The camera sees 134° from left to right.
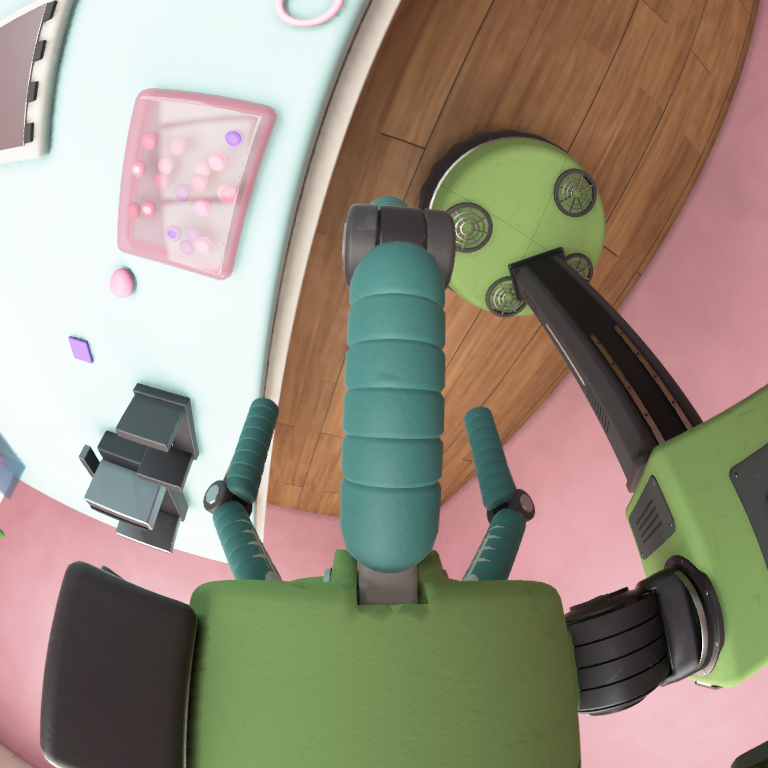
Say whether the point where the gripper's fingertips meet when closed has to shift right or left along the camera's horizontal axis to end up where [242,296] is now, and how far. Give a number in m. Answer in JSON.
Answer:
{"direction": "left", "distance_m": 0.153}

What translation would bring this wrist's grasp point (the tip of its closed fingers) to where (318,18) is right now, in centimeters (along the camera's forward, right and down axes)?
(0.9, -4.9, -28.2)

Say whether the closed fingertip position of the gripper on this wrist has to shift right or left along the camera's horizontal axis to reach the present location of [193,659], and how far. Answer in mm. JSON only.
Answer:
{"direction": "left", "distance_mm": 26}

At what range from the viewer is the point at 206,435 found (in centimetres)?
50.2

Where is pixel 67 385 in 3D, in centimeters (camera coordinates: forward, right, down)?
(41.5, -59.7, 0.3)

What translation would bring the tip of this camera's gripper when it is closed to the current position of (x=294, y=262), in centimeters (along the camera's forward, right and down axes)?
(22.2, -10.0, -13.1)

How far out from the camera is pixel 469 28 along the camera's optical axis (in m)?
0.51

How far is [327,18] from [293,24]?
28 mm

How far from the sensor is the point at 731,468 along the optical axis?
0.15 m

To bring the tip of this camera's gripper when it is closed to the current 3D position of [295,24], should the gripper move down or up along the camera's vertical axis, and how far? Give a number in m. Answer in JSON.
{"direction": "up", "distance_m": 0.280}

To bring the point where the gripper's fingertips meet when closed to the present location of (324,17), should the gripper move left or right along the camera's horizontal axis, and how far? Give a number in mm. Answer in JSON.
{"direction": "left", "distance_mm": 44}

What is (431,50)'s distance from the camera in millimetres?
570

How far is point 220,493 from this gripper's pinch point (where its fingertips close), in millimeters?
79

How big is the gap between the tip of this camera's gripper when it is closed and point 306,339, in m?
1.19

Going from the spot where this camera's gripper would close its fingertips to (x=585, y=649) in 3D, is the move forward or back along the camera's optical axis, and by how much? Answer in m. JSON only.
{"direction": "forward", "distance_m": 0.018}

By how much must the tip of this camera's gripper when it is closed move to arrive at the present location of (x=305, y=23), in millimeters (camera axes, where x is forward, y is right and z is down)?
(11, -60, -279)

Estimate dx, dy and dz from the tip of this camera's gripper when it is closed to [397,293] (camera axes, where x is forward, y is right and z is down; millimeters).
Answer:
(-90, 5, -2)

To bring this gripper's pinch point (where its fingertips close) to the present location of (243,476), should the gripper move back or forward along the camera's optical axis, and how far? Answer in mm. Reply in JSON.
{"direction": "back", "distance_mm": 18}
